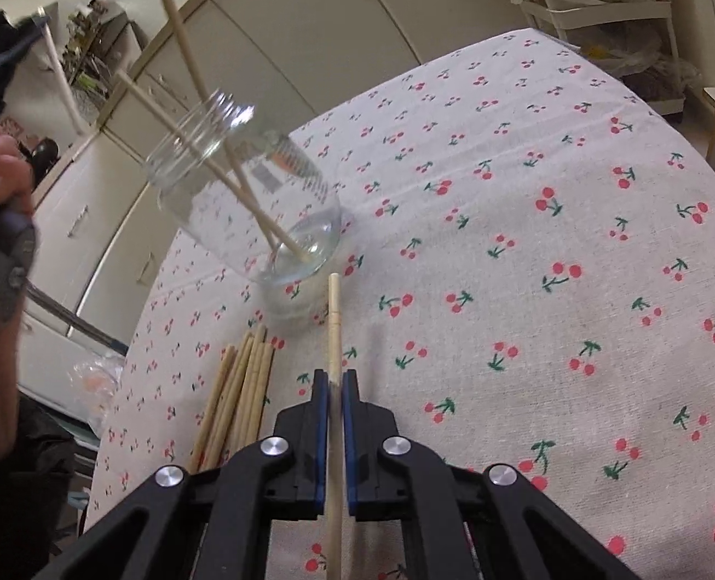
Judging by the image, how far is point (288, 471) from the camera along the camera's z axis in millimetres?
71

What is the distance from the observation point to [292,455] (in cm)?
7.4

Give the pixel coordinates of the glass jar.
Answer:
[246,195]

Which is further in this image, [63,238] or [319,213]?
[63,238]

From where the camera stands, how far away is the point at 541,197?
0.14 meters

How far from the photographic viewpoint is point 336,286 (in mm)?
159

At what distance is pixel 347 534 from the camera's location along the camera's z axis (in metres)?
0.11

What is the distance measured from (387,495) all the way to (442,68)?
1.089ft

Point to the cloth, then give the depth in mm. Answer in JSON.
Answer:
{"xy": [525, 261], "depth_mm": 134}

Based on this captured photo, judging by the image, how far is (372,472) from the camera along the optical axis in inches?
2.82

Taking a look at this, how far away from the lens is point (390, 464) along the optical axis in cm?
7.3

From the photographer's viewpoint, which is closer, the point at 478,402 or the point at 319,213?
the point at 478,402

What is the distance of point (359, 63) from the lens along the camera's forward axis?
80.2 cm

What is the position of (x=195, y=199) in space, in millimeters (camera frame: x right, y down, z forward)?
(-83, -48, 156)

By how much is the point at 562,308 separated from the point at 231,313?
0.21 metres

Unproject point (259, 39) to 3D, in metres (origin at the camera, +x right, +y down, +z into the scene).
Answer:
(-0.264, -0.722, 0.739)

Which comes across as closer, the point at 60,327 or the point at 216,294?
the point at 216,294

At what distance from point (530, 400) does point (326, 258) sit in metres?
0.14

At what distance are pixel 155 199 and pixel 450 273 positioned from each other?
1.42 meters
